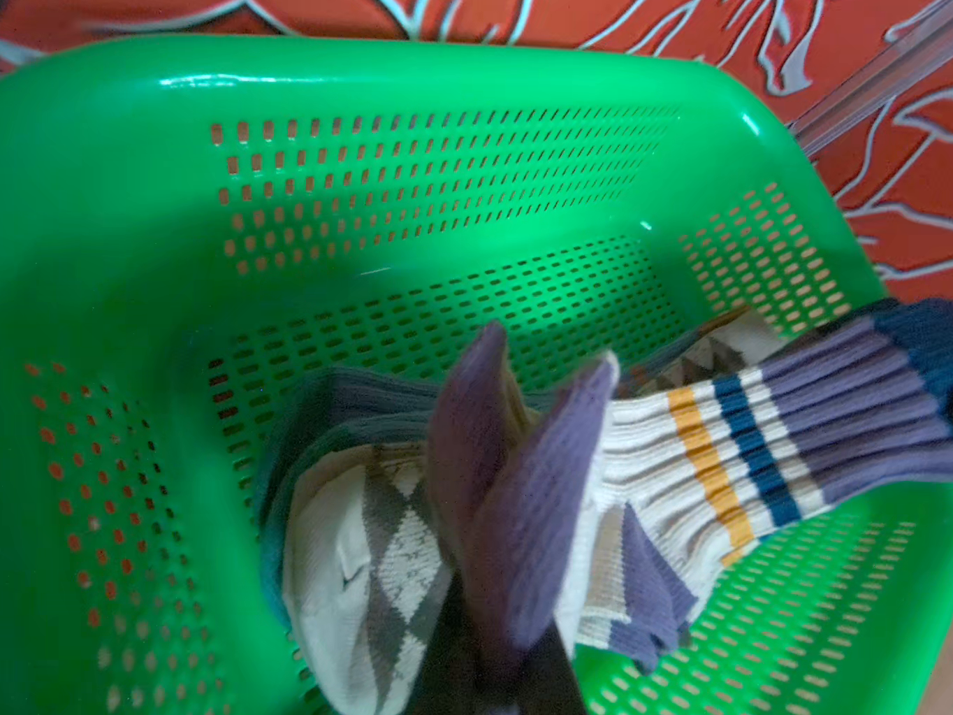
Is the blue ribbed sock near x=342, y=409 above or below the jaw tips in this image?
above
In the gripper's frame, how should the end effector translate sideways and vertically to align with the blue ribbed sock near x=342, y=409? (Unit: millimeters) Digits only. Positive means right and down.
[-60, 24]
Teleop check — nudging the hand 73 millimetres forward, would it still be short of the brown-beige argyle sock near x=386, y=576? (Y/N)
N
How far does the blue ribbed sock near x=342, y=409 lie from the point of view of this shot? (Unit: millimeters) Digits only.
188
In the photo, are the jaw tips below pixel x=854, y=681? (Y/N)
N
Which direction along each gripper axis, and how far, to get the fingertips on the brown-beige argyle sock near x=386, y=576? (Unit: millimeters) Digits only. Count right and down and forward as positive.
[-35, 51, 42]
